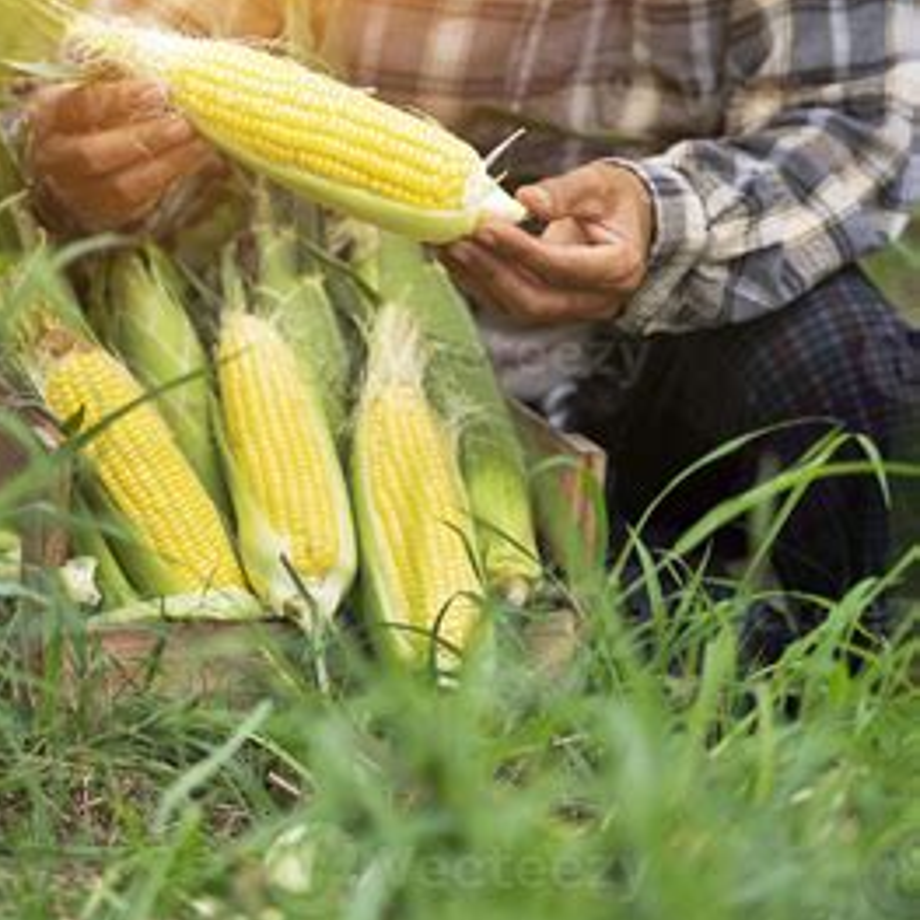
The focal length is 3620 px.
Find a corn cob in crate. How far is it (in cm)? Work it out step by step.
Location: (411, 505)
Edges: (386, 306), (442, 669)
Size in pixels = √((442 − 386)² + (669 − 306)²) = 367 px
Physical size ≈ 18.6 cm
Distance = focal length × physical size ÷ size in pixels = 3620 × 18.6 ÷ 367 = 183.5 cm
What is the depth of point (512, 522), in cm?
185.0
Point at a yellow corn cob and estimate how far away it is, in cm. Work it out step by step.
Location: (313, 131)
Edges: (75, 26), (519, 218)
Size in pixels = √((519 − 75)² + (218 − 26)²) = 484 px
Physical size ≈ 24.1 cm
Distance = focal length × physical size ÷ size in pixels = 3620 × 24.1 ÷ 484 = 180.3 cm
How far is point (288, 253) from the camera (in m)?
1.987
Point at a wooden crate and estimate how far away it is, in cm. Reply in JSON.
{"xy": [225, 641], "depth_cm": 170.6}
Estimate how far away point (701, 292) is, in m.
1.952
